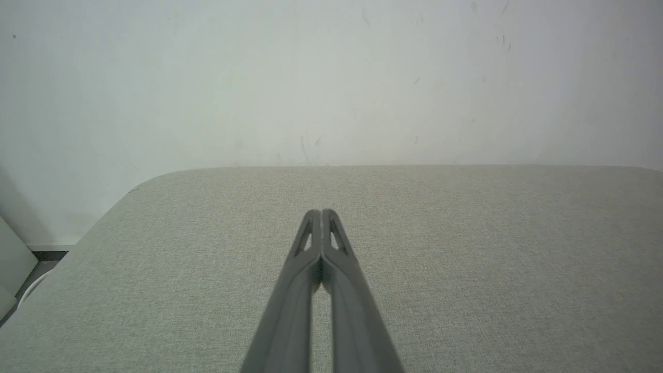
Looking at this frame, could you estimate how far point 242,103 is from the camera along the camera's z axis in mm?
532

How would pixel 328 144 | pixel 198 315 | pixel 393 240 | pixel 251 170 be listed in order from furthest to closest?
pixel 328 144 > pixel 251 170 > pixel 393 240 > pixel 198 315

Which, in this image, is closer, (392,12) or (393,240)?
(393,240)

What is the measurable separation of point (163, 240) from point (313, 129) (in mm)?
374

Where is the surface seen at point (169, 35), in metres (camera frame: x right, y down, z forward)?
(-0.289, -0.265, 0.451)

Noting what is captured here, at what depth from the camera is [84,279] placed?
0.793ft

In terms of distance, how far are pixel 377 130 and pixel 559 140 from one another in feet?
1.55

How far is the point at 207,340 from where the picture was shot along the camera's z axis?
0.19 m

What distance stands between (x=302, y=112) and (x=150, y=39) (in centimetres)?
30.8

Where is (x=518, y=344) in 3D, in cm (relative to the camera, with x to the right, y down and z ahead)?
(14.2, 12.3, 18.3)

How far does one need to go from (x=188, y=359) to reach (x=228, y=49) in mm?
484

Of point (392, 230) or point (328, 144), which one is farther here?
point (328, 144)

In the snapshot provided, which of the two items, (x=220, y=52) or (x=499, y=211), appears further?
(x=220, y=52)

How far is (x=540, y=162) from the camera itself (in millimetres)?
655

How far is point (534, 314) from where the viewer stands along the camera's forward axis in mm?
200

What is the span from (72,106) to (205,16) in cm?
35.3

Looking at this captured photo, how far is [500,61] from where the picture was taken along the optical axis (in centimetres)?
50.6

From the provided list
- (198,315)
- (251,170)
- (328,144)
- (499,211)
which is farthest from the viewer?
(328,144)

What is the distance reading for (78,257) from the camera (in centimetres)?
27.1

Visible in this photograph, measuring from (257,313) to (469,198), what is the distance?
29.7 cm

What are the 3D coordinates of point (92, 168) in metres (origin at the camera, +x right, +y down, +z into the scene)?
(-0.569, -0.031, 0.595)

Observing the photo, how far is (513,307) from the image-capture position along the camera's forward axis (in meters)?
0.20

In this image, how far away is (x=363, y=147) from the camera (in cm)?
60.5
